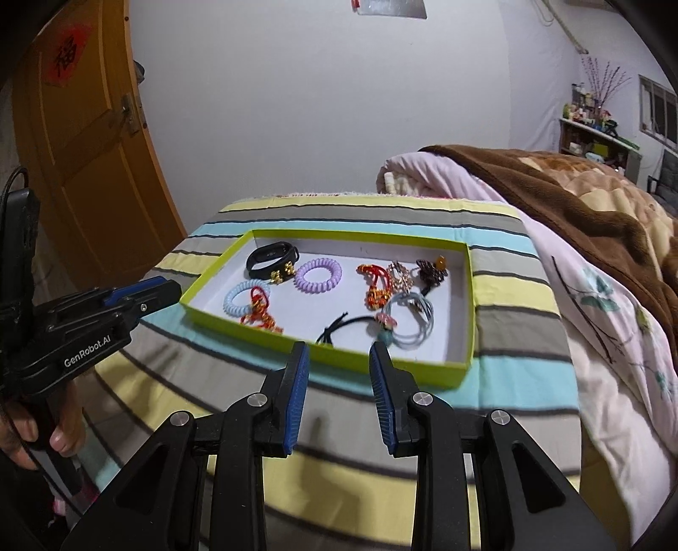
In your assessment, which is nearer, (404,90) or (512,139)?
(404,90)

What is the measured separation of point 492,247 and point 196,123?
53.08 inches

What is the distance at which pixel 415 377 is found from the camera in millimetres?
172

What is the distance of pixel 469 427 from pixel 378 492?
10.5cm

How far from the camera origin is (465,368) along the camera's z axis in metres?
0.149

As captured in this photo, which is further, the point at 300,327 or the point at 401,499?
the point at 300,327

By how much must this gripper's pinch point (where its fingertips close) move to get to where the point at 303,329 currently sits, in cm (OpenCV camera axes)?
(-3.2, 0.4, 10.7)

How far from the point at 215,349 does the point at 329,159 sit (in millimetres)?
1242

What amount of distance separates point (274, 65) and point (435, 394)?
1.371 metres

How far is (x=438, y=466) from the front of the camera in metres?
0.049

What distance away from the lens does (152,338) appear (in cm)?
25.3

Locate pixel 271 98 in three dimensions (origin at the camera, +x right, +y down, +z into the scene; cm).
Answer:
(-31.5, -89.2, 98.6)

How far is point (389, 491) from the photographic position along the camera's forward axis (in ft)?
0.407

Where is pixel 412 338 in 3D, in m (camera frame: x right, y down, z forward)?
(0.064, 0.045, 0.210)

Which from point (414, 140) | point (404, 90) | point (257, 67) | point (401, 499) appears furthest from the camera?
point (414, 140)

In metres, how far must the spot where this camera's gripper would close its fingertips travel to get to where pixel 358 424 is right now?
0.072

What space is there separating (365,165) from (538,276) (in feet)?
4.065

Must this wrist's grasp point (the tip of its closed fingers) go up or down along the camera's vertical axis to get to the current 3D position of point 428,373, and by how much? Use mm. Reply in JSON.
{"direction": "down", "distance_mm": 25}

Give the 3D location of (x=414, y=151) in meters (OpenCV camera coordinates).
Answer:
(0.436, -0.751, 1.286)

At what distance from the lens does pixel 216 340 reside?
242 millimetres

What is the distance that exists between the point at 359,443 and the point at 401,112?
4.767 feet

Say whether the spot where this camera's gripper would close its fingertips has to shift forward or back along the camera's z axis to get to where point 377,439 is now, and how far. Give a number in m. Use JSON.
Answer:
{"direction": "forward", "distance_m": 0.025}

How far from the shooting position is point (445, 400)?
16.5cm

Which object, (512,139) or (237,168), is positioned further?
(512,139)

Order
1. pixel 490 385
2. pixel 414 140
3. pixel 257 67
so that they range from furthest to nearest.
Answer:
pixel 414 140, pixel 257 67, pixel 490 385

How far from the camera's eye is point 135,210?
861mm

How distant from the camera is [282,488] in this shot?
0.131 m
